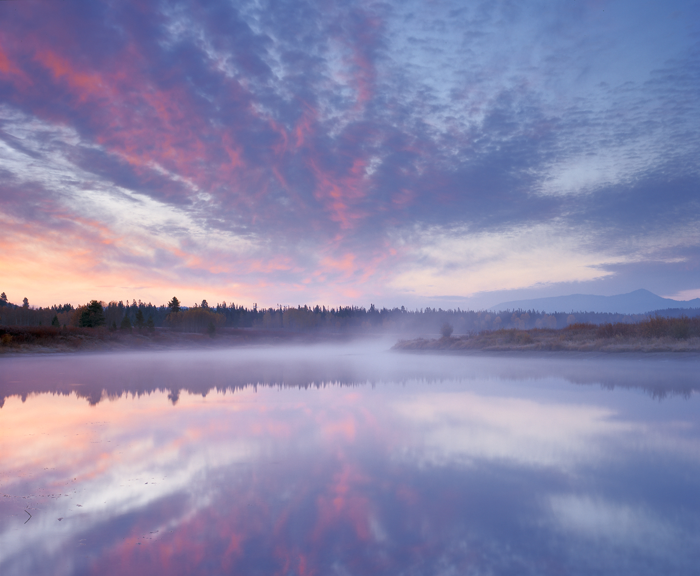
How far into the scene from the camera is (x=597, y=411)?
11977mm

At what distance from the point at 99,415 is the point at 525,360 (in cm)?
2806

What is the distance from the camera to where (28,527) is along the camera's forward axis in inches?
207

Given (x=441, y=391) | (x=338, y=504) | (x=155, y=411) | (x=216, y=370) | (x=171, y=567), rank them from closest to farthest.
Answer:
(x=171, y=567)
(x=338, y=504)
(x=155, y=411)
(x=441, y=391)
(x=216, y=370)

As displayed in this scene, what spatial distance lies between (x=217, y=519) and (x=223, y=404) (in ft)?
31.6

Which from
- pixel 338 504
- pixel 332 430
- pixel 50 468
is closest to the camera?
pixel 338 504

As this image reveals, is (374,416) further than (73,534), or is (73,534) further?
(374,416)

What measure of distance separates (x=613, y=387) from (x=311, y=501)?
14933 mm

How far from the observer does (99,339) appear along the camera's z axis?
61.1 meters

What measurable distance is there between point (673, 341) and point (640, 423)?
2247 cm

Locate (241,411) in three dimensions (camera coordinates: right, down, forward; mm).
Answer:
(-3391, 3872, 13141)

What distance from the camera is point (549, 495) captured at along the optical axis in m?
6.18

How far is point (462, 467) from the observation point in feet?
24.6

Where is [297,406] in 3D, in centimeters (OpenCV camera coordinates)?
(-177, 398, 1415)

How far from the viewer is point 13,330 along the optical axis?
49250 millimetres

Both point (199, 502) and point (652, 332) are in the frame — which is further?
point (652, 332)

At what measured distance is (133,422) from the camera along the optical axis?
11.4 m

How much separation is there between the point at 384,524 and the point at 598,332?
3480 centimetres

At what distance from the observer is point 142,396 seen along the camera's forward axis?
16.5 m

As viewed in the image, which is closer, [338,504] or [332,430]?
[338,504]

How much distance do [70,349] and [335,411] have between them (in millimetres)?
53591

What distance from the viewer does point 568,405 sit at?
13.0m

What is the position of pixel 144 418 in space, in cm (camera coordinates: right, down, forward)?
(-590, 375, 1209)
